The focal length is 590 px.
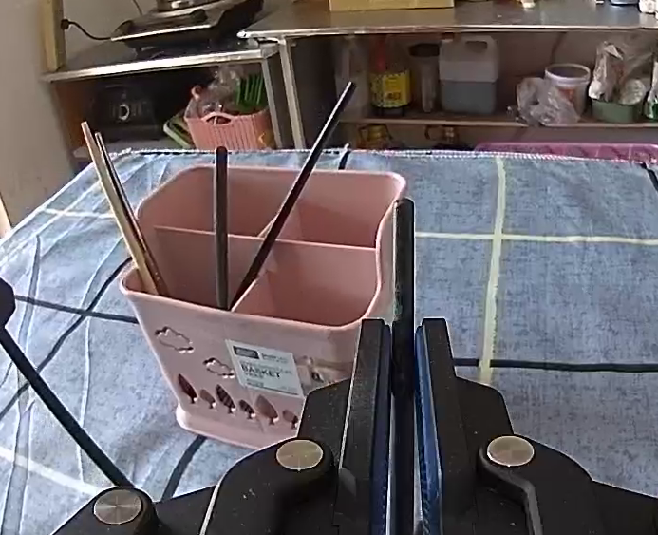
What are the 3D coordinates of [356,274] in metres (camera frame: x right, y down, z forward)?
(0.014, 0.003, 0.297)

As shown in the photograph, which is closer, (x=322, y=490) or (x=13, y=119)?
(x=322, y=490)

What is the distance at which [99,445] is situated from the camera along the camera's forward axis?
0.35 metres

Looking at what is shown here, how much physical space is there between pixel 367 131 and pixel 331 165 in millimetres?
1094

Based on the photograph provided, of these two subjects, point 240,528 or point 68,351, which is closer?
point 240,528

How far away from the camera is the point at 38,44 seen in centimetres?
141.6

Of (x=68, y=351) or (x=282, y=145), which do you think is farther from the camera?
(x=282, y=145)

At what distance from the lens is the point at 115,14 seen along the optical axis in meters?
1.68

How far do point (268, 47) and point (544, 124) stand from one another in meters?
0.75

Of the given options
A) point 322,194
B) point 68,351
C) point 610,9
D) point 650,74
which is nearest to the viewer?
point 322,194

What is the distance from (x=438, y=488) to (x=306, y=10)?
1498 mm

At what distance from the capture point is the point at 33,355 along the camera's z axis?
44.1 cm

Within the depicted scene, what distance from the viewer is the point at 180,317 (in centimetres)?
30.0

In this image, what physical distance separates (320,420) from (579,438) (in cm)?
26.4

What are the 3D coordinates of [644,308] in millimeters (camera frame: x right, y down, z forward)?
(225, 35, 378)

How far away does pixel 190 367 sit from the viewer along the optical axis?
32.8 cm

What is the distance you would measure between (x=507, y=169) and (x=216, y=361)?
38.5 centimetres

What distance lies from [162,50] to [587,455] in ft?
4.53

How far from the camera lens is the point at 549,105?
1423 mm

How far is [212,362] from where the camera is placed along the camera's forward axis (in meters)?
0.32

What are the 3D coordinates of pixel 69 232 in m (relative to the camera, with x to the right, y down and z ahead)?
(-0.288, -0.031, 0.604)

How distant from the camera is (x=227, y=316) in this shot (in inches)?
11.16

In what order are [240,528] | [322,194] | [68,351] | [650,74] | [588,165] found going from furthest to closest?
1. [650,74]
2. [588,165]
3. [68,351]
4. [322,194]
5. [240,528]
